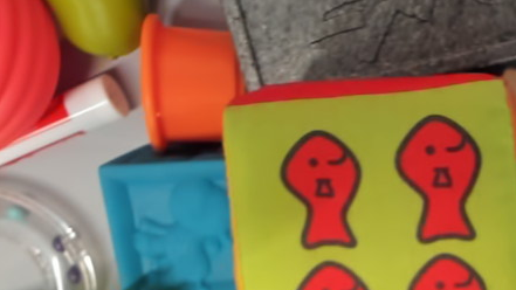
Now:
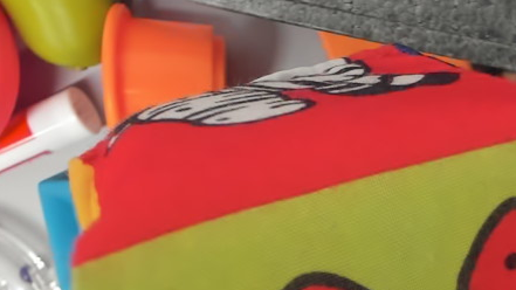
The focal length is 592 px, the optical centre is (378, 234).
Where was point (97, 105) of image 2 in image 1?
[126, 92]
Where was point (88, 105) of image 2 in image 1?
[118, 91]
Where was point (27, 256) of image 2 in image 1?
[60, 227]
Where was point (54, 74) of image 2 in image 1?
[89, 62]
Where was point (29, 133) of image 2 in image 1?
[65, 115]
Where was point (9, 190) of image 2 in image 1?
[44, 167]
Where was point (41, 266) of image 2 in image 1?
[73, 235]
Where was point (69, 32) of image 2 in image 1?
[105, 24]
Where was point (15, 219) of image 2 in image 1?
[49, 194]
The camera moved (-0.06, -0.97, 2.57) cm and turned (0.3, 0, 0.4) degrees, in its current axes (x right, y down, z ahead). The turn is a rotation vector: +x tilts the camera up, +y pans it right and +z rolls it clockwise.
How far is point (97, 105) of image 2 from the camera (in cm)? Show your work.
In image 1: (126, 92)
Lens distortion: small
Corrected for the turn = (126, 92) rotated by (-0.3, 0, -0.4) degrees = (125, 97)
Parallax in x = 125 - 97 = 28 px
Pixels from centre = 125 - 378 = -253 px
Depth = (focal length · move right - pixels from centre · move ahead) / parallax = (592 · (-0.06) - (-253) · 2.57) / 28 = (-35.52 - (-650.21)) / 28 = 614.69 / 28 = 22.0 cm
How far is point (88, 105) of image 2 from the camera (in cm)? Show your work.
In image 1: (118, 91)
Lens distortion: small
Corrected for the turn = (118, 91) rotated by (-0.3, 0, -0.4) degrees = (117, 96)
Parallax in x = 117 - 88 = 29 px
Pixels from centre = 117 - 378 = -261 px
Depth = (focal length · move right - pixels from centre · move ahead) / parallax = (592 · (-0.06) - (-261) · 2.57) / 29 = (-35.52 - (-670.77)) / 29 = 635.25 / 29 = 21.9 cm
